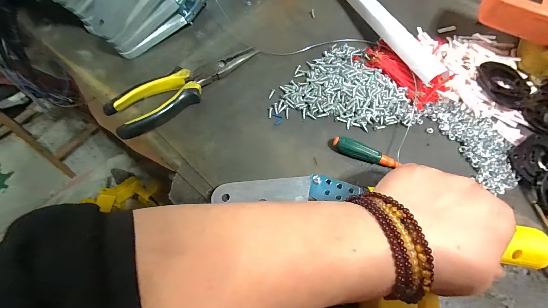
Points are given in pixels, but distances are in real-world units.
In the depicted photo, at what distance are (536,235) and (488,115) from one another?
0.472ft

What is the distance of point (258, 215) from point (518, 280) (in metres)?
0.243

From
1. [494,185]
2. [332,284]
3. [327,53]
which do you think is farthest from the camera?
[327,53]

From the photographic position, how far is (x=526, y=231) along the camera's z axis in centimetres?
20.2

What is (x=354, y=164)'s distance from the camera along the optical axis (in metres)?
0.270

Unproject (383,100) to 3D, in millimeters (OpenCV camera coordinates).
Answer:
(127, -63, 288)

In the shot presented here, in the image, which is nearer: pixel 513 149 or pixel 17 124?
pixel 513 149

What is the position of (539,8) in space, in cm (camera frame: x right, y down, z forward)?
(28.2, -15.5, 26.3)

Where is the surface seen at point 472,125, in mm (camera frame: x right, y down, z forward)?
(227, -32, 283)

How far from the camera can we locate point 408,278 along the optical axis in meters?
0.137

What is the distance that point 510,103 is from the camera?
0.276 m

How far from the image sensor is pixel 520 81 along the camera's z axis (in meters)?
0.291

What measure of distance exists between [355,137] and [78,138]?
112.6cm

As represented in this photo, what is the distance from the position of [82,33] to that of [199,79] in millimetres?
201

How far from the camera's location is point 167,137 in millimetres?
284

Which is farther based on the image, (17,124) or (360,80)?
(17,124)

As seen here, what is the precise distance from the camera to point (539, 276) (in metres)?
0.218

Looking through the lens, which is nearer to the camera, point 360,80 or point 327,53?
point 360,80

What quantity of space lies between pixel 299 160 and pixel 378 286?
15.4cm

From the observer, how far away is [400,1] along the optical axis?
0.378 m

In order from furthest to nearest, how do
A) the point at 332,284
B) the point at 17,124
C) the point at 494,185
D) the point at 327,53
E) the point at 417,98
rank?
the point at 17,124 → the point at 327,53 → the point at 417,98 → the point at 494,185 → the point at 332,284

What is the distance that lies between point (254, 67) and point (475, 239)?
279 millimetres

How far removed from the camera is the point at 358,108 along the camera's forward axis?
0.288 m
